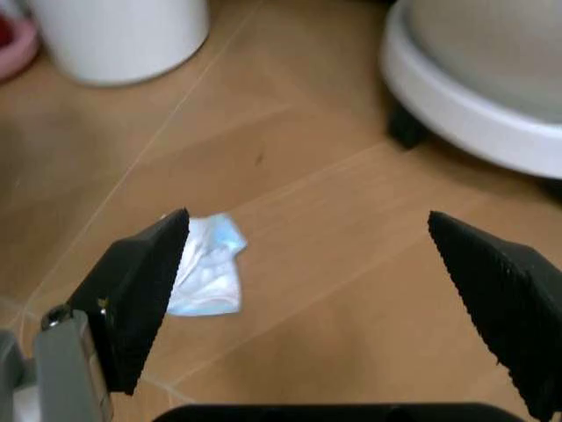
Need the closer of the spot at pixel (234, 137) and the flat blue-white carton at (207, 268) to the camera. The flat blue-white carton at (207, 268) is nearer.
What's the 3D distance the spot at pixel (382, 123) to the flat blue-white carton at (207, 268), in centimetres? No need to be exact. 37 cm
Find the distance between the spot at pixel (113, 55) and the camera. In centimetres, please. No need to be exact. Estimated at 55 cm.
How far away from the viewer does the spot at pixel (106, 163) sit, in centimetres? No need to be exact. About 48 cm.
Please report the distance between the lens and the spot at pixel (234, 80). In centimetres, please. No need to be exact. Maybe 60 cm.
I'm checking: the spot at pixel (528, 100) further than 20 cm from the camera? Yes.
